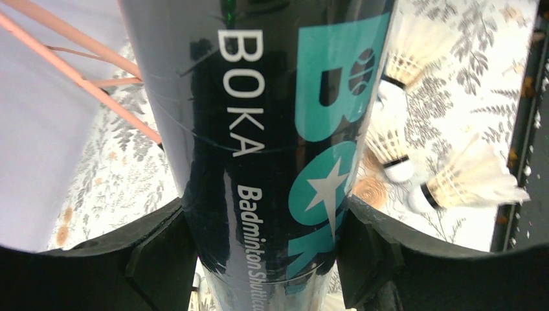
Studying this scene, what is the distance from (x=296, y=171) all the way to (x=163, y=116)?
3.7 centimetres

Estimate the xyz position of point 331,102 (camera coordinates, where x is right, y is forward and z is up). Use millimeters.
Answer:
(12, 63, 13)

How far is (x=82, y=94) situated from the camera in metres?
0.587

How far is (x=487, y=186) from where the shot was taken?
0.711ft

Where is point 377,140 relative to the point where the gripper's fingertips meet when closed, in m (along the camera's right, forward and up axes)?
(0.103, 0.127, 0.037)

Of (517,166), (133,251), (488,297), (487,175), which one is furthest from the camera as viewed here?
(517,166)

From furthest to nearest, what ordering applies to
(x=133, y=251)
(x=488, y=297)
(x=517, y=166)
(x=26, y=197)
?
(x=26, y=197) → (x=517, y=166) → (x=133, y=251) → (x=488, y=297)

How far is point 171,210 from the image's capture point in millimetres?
107

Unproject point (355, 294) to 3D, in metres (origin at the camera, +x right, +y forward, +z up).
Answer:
(0.031, 0.109, -0.054)

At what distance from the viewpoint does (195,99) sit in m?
0.061

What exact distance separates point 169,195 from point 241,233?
39.0 cm

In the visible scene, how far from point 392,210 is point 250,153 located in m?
0.261

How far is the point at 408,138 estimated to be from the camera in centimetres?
29.7

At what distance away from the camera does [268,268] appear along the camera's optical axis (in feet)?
0.313

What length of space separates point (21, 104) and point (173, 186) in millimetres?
345

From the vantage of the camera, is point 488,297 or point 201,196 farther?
point 201,196

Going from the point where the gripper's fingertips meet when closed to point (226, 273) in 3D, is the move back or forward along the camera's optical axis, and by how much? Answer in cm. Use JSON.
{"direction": "back", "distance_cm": 4.6}

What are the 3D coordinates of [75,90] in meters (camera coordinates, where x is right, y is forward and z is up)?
(-0.419, 0.576, 0.142)

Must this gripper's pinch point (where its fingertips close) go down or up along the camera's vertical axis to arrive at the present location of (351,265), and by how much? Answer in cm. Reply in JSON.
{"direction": "down", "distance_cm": 2.5}

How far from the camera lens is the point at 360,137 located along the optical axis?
7.9 centimetres

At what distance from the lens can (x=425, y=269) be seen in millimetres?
62

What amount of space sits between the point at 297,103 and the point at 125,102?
23.44 inches

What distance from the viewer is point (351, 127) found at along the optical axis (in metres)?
0.072

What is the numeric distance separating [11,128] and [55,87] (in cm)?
10.6

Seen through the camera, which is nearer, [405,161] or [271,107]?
[271,107]

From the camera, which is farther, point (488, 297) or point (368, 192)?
point (368, 192)

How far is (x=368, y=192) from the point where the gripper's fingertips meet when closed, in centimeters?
18.6
